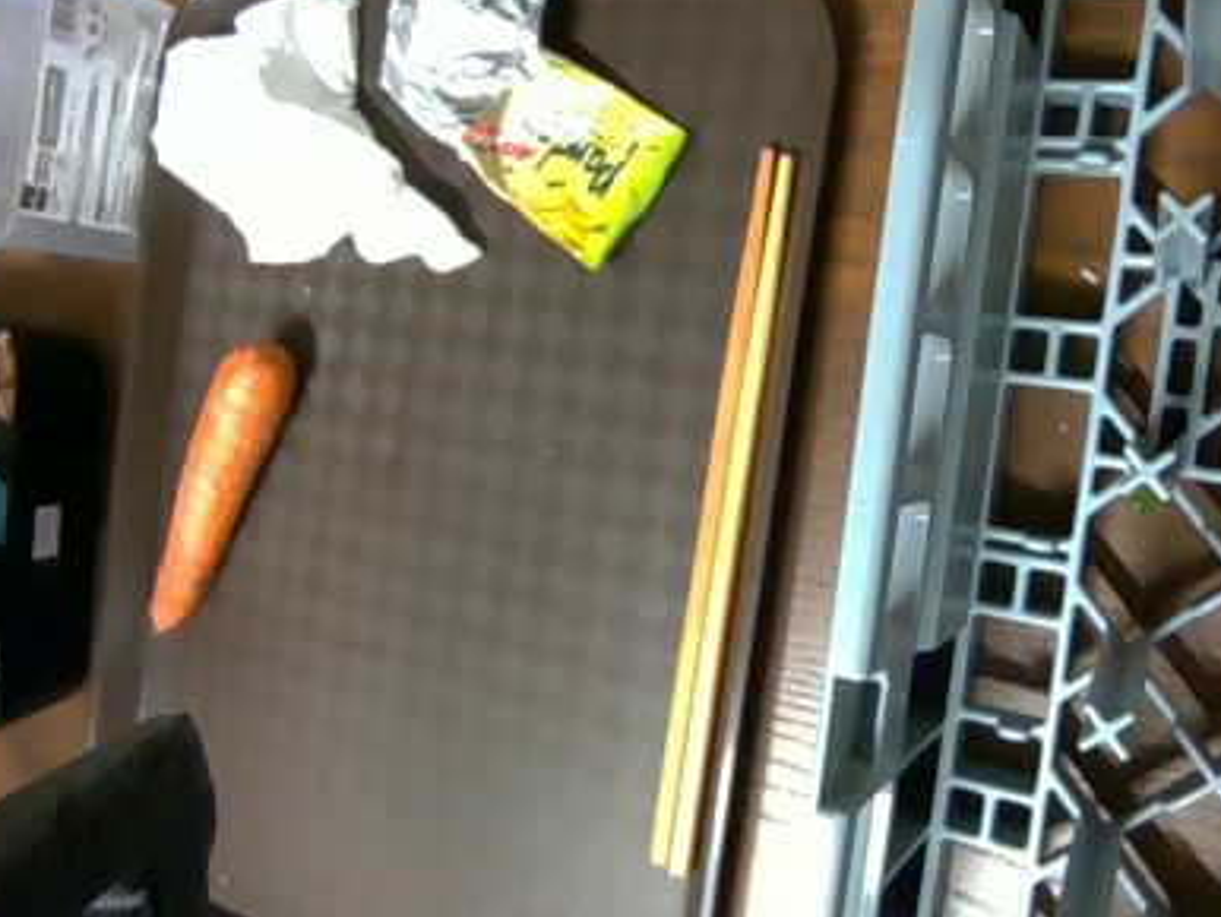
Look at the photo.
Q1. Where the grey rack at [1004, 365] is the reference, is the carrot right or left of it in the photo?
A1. left

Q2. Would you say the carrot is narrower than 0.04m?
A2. Yep

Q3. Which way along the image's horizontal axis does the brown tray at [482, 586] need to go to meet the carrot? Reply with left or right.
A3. left

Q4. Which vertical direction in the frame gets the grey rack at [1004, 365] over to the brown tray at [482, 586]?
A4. down

